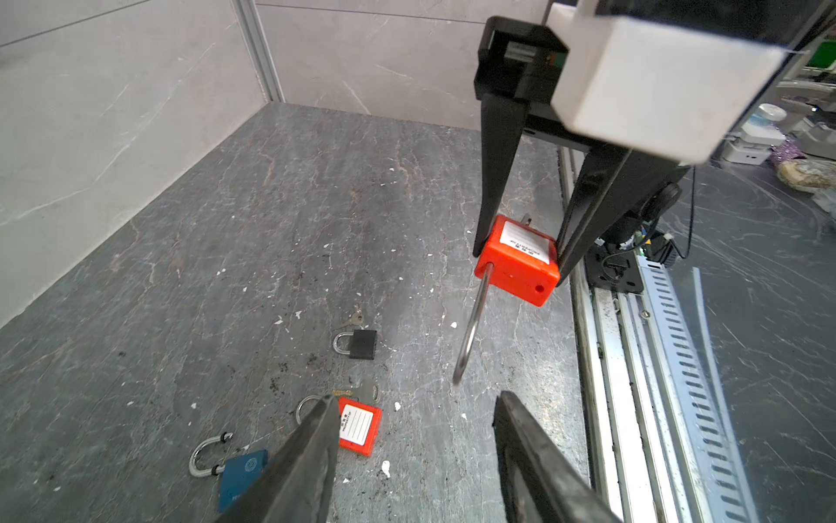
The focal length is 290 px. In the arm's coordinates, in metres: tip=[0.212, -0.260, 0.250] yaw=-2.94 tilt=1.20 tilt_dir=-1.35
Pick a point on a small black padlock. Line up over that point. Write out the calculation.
Small black padlock: at (364, 338)
Where the gripper would land: (425, 493)
Error right in the image ≈ -0.070 m
Error up in the image ≈ 0.137 m
Image right, in the arm's axes = (cos(yaw), sin(yaw)) = (cos(-2.94), sin(-2.94)) = (-0.980, -0.200)
Image up, in the arm's axes = (-sin(yaw), cos(yaw)) = (0.200, -0.980)
Move = error right * image right + error up * image up = -0.070 * (-0.980, -0.200) + 0.137 * (0.200, -0.980) = (0.096, -0.120) m
New position = tip + move = (0.212, -0.260) + (0.096, -0.120) = (0.308, -0.380) m
Distance to move = sqrt(0.096^2 + (-0.120)^2) = 0.154 m
Lined up before moving (within 0.02 m)? 0.154 >= 0.02, so no
